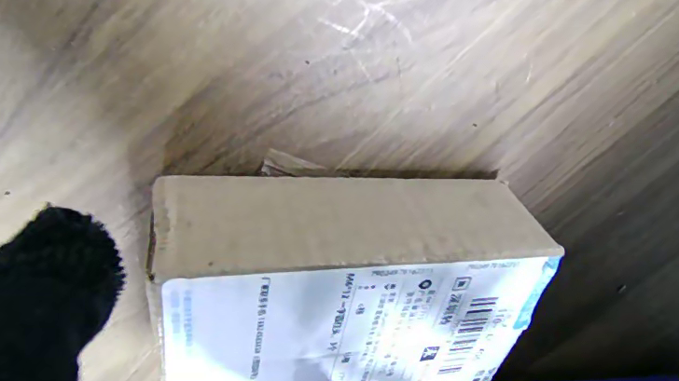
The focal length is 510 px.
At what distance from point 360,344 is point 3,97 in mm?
115

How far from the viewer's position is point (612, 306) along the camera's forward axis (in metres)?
0.260

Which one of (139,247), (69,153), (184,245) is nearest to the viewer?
(184,245)

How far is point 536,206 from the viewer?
0.205 m

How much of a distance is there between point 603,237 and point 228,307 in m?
0.181

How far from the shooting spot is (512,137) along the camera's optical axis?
0.606 ft

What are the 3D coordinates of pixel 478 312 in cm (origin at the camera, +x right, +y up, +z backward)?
(4.5, -3.9, -15.7)

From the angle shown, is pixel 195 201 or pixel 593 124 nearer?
pixel 195 201

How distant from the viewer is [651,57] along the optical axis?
0.588 feet

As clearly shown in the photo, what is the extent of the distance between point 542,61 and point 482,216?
0.184 feet

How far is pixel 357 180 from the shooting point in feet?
0.553

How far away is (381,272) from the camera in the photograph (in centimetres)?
13.7

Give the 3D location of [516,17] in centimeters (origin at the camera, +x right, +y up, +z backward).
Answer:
(5.5, 5.3, -16.1)

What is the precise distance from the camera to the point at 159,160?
16.0cm

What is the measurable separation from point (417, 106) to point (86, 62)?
0.094 meters

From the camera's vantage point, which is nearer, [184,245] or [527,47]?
[184,245]

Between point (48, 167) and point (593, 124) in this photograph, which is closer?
point (48, 167)

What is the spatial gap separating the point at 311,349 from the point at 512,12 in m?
0.119

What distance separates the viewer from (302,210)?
15.0cm

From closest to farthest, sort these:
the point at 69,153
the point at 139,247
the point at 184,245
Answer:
the point at 184,245, the point at 69,153, the point at 139,247

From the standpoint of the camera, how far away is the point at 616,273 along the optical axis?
9.65 inches

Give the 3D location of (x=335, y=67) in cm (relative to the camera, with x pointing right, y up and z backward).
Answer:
(-0.1, 3.6, -15.7)
